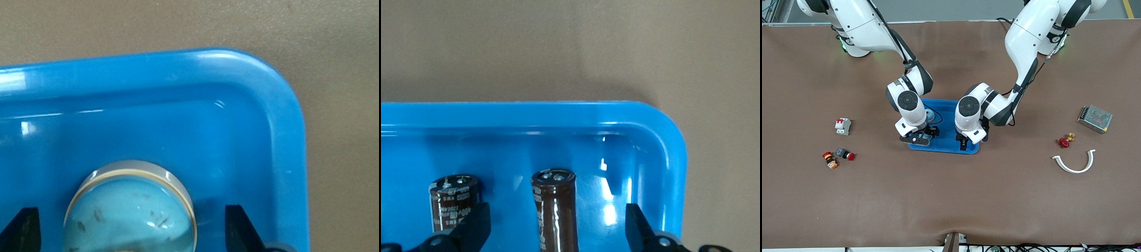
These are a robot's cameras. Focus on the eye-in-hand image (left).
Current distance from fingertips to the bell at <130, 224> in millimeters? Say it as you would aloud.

Thirty-nine millimetres

